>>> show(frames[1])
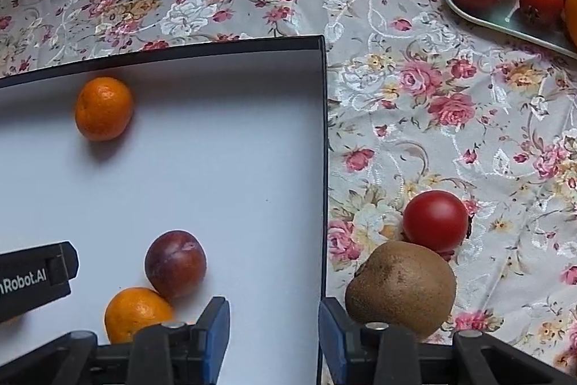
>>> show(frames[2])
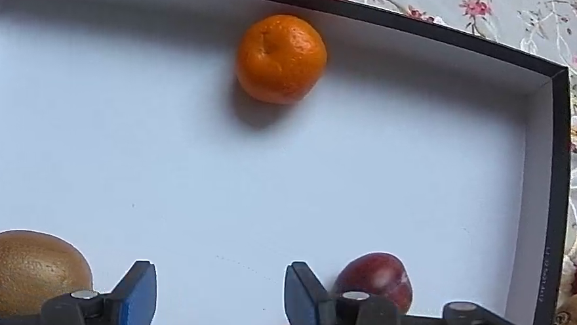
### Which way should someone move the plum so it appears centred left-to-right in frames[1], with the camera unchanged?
Right

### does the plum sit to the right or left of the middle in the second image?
Right

